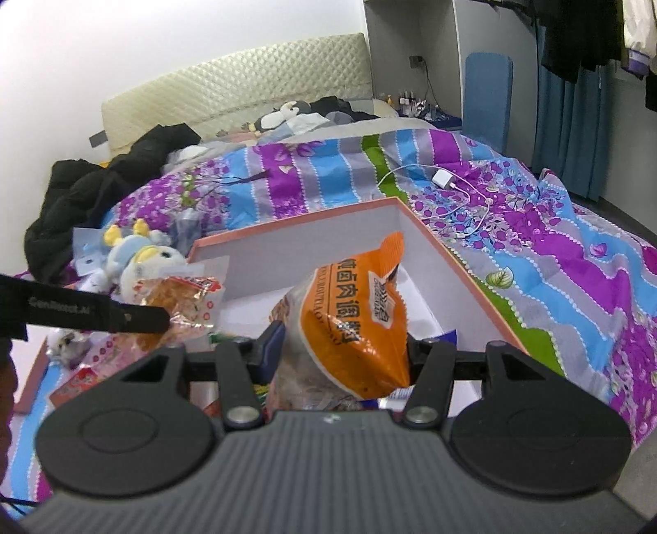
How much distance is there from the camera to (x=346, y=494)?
1.43 inches

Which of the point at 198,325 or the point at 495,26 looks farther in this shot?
the point at 495,26

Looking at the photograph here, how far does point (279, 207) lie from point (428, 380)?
658 millimetres

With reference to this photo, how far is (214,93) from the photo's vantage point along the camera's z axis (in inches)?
64.03

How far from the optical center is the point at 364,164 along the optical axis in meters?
0.719

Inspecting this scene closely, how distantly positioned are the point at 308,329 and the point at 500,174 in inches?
28.66

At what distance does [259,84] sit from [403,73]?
0.982 meters

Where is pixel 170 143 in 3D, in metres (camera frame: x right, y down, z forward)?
(-0.639, -0.435, 1.016)

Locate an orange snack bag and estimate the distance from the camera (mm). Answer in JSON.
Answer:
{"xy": [357, 312], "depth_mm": 114}

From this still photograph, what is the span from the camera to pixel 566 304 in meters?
0.332

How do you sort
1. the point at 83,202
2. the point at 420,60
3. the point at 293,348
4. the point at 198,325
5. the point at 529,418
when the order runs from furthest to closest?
the point at 420,60 > the point at 83,202 > the point at 198,325 > the point at 293,348 > the point at 529,418

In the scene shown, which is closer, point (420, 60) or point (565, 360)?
point (565, 360)

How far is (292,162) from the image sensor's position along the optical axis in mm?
714

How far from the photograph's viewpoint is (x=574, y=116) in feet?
4.607

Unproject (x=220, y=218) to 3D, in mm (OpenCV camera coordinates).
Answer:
(-258, -82, 661)

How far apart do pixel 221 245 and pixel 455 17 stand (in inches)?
71.74

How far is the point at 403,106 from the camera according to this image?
1.868m

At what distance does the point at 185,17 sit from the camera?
1.347 metres
